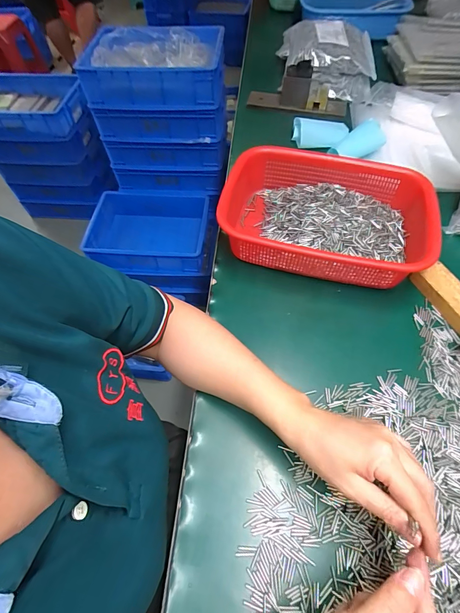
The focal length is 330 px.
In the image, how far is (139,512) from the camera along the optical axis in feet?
0.843

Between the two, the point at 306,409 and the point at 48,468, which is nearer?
the point at 48,468

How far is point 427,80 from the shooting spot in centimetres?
72.9

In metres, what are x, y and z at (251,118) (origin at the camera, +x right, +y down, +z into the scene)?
(0.047, -0.401, 0.700)

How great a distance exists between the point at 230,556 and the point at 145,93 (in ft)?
3.614

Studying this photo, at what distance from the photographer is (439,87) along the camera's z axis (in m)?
0.742

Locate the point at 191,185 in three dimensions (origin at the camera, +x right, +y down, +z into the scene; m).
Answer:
(-0.140, -0.443, 1.207)

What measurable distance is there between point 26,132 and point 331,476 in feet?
4.941

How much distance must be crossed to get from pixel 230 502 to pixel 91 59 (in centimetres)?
117.0

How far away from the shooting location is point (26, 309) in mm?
226

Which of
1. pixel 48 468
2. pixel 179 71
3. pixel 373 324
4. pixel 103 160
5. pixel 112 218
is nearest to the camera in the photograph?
pixel 48 468

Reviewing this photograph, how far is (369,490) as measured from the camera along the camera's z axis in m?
0.255

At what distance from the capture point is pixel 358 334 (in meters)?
0.427

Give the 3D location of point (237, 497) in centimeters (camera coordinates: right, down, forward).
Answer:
(0.8, 19.2, 33.0)

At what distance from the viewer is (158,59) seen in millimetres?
1012

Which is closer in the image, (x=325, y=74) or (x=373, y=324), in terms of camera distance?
(x=373, y=324)

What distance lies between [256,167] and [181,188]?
75.7 cm

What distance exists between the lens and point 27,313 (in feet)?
0.742

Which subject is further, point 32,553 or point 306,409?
point 306,409

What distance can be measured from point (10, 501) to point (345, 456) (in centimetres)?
22.7

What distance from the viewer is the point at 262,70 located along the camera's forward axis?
1.250 metres

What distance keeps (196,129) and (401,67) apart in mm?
573

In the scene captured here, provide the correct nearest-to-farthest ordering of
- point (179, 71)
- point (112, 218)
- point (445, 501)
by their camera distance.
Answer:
point (445, 501) < point (179, 71) < point (112, 218)
